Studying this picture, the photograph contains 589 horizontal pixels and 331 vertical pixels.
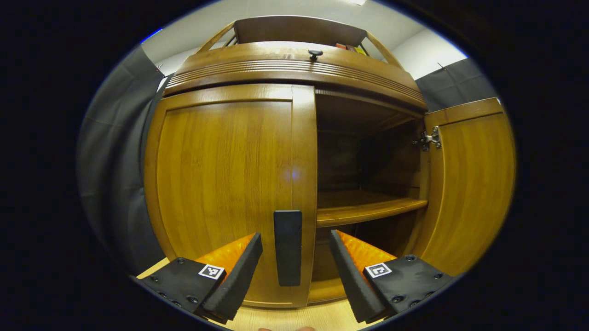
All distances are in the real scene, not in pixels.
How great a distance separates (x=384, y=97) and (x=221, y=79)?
0.274m

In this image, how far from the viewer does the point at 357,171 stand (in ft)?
1.712

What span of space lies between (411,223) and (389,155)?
0.757 feet

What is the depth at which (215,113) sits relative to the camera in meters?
0.167

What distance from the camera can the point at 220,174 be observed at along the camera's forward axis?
0.171 m

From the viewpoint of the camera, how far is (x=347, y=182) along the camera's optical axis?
518mm

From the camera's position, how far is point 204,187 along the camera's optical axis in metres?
0.167

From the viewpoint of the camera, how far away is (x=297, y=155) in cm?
18.5

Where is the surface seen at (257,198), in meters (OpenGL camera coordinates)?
(-0.045, -0.044, -0.177)

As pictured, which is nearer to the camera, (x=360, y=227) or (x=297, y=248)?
(x=297, y=248)

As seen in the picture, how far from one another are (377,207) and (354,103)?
225 mm

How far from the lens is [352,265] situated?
0.074 metres

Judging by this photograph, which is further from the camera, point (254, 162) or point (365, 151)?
point (365, 151)

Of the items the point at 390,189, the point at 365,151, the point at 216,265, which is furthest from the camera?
the point at 365,151

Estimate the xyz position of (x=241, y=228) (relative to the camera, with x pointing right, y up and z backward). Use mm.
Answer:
(-69, -91, -172)

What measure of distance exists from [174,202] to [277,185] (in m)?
0.158

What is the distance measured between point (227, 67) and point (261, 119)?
13.6 centimetres

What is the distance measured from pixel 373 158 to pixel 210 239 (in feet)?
1.652

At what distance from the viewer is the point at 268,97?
175 millimetres

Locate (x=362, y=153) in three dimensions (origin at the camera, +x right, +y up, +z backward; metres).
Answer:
(0.262, 0.063, -0.511)

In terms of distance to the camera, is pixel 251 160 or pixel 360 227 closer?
pixel 251 160

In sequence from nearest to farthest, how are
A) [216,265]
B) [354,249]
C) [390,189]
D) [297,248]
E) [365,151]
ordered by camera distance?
[216,265], [354,249], [297,248], [390,189], [365,151]

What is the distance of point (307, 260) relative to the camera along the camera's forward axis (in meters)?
0.171
